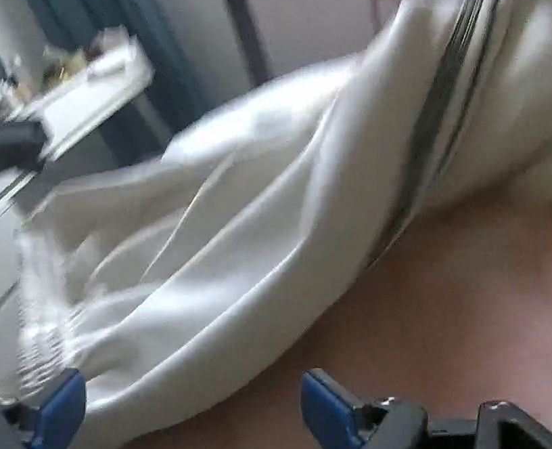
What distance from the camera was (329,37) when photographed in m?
1.67

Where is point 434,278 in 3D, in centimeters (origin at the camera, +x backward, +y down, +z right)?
(-32.0, 3.4, 10.6)

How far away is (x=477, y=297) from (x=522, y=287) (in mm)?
30

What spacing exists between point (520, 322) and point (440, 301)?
0.06m

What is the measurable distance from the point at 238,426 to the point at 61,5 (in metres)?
1.99

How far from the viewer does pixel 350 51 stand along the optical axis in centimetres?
166.8

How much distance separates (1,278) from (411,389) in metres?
1.16

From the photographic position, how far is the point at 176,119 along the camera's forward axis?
6.329 feet

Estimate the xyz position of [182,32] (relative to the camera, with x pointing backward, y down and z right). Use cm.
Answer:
(-184.3, -75.7, -34.2)

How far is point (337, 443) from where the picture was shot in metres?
0.11

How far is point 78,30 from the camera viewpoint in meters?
1.82

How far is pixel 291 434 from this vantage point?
0.829 ft

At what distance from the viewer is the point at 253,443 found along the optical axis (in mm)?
254

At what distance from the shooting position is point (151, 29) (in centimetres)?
178.8

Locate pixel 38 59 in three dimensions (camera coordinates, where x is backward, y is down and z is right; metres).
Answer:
(-1.875, -0.726, -0.980)

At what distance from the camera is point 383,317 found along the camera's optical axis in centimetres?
30.7
